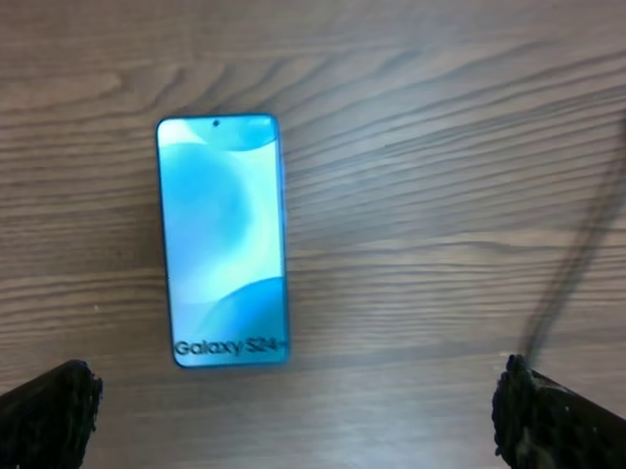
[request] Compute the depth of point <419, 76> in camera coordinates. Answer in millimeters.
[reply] 266 millimeters
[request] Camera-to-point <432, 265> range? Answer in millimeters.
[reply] 279 millimeters
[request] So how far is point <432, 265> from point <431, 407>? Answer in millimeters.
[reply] 98 millimeters
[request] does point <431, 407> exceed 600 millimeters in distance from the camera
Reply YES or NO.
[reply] NO
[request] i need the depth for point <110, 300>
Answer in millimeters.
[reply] 270 millimeters
